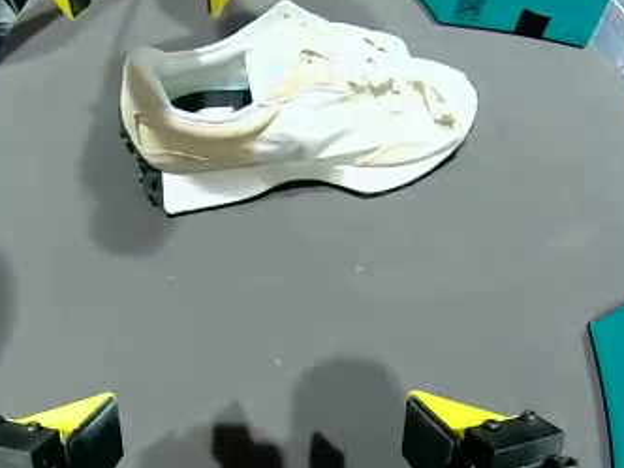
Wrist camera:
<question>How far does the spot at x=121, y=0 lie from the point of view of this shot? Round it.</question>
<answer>approximately 45 cm</answer>
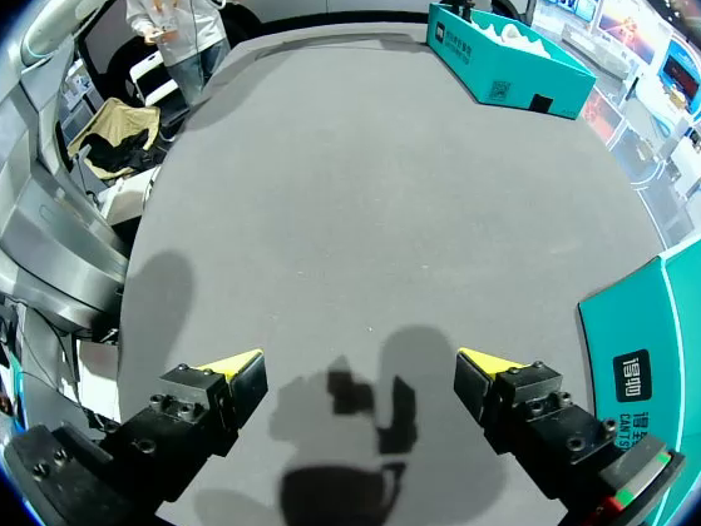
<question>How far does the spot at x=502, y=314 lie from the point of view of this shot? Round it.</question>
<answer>approximately 25 cm</answer>
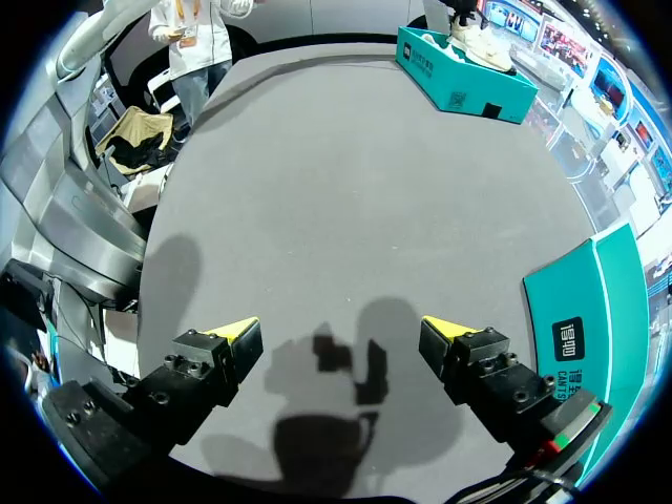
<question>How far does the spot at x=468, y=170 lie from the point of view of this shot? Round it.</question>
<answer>approximately 33 cm</answer>
